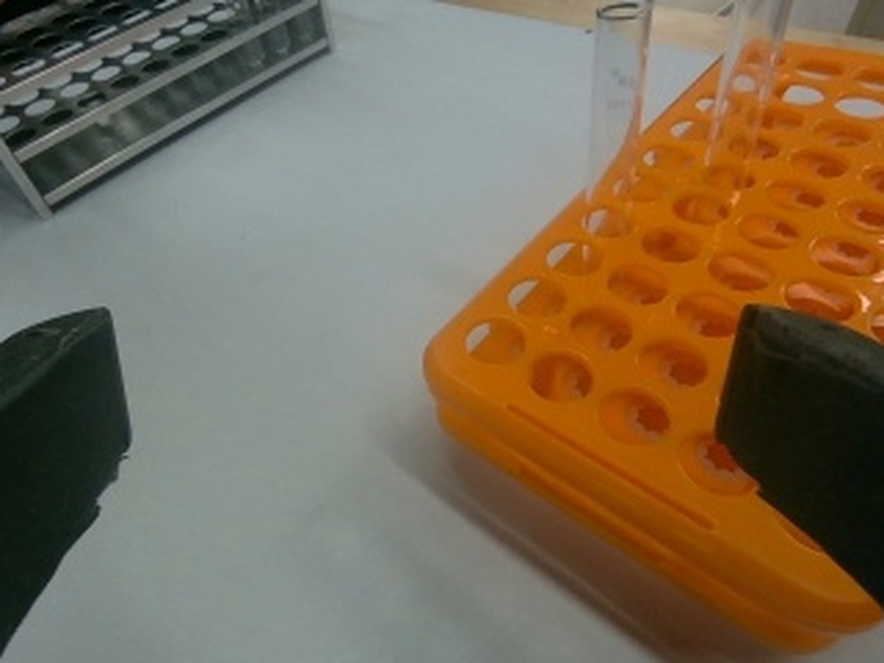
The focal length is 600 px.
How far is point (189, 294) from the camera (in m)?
0.293
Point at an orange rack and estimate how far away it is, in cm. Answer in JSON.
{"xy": [575, 366], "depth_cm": 17.4}
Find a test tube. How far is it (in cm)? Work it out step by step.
Position in the image: (628, 62)
Edges: (591, 100), (641, 105)
Span in the image = sqrt((641 - 591)**2 + (105 - 100)**2) = 50 px
True span ~ 1.5 cm
Depth = focal length * true span / span in the image = 600 * 1.5 / 50 = 18.0 cm
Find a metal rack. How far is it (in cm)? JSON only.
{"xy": [75, 87], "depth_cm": 34.7}
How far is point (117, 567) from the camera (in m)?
0.204
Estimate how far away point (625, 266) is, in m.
0.195
